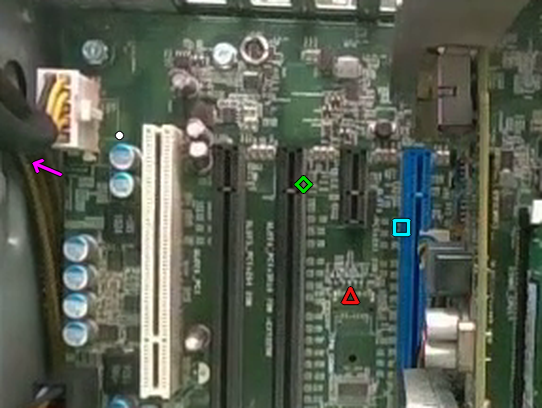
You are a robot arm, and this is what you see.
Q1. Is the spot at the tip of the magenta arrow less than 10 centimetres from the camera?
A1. no

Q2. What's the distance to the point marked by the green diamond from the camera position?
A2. 24.7 centimetres

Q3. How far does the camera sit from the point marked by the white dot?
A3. 25.7 centimetres

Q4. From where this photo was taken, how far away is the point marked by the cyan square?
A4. 24.2 centimetres

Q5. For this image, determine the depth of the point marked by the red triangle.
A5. 24.7 centimetres

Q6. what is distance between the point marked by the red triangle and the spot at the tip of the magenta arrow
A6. 10.6 centimetres

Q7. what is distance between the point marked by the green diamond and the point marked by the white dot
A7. 6.2 centimetres

